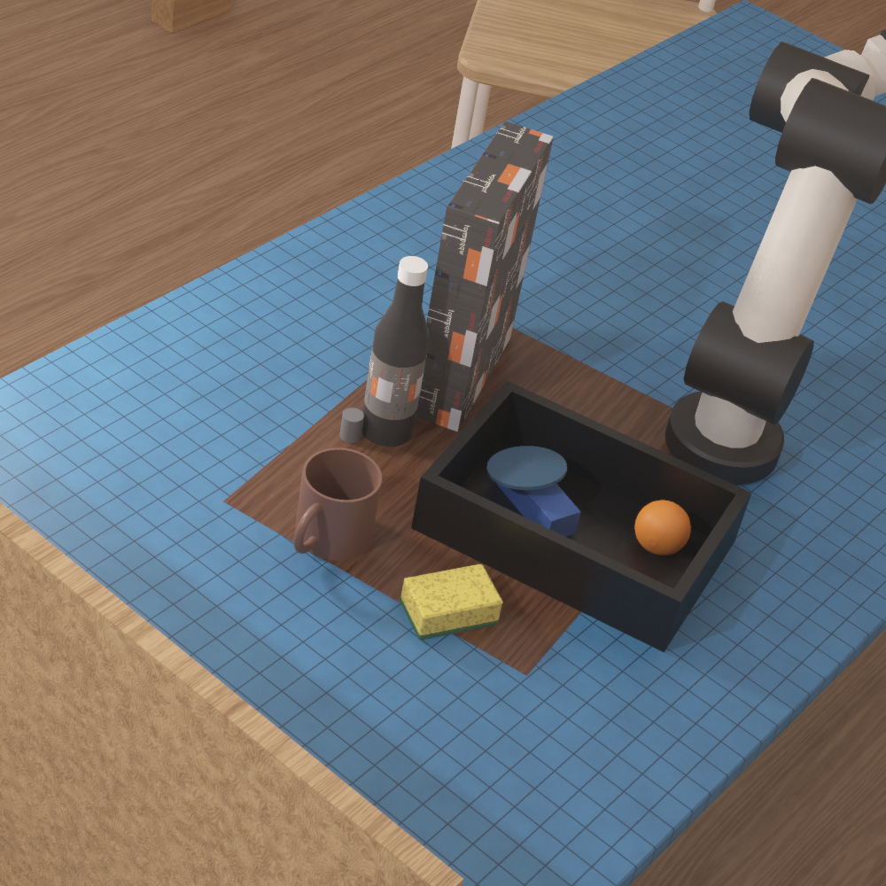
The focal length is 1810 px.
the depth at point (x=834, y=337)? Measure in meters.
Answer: 2.31 m
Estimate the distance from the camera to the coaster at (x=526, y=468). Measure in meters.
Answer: 1.96 m
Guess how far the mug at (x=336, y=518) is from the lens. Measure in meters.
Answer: 1.85 m
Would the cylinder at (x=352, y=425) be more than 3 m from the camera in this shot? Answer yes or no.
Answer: no
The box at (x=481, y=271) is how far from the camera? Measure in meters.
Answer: 1.92 m
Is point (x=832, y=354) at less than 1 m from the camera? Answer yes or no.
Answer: no
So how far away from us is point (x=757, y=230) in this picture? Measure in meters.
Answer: 2.48 m
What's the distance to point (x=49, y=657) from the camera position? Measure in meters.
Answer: 1.44 m
